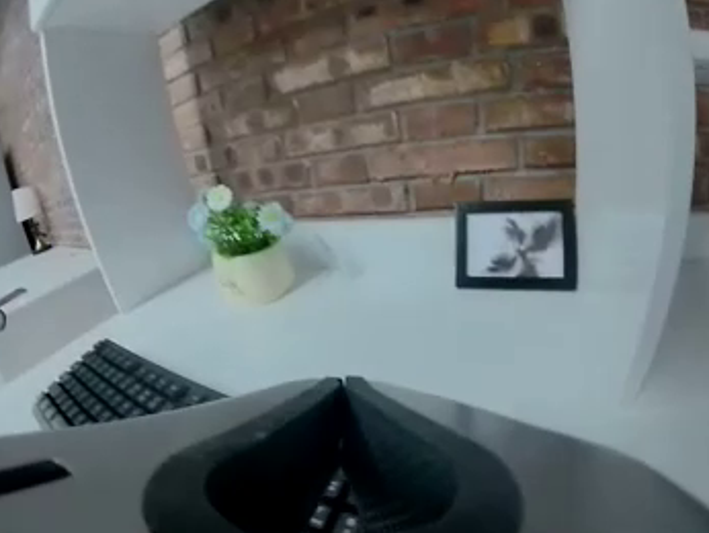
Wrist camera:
Which of the two, the keyboard at (111, 384) or the plant at (234, 228), is further from the camera?

In this photo, of the keyboard at (111, 384) and the plant at (234, 228), the more distant one is the plant.

How far does the plant at (234, 228) extend at its longest?

The actual length of the plant at (234, 228) is close to 5.1 inches.

Give your best guess for how wide the plant at (234, 228) is.

The real width of the plant at (234, 228) is roughly 3.2 inches.

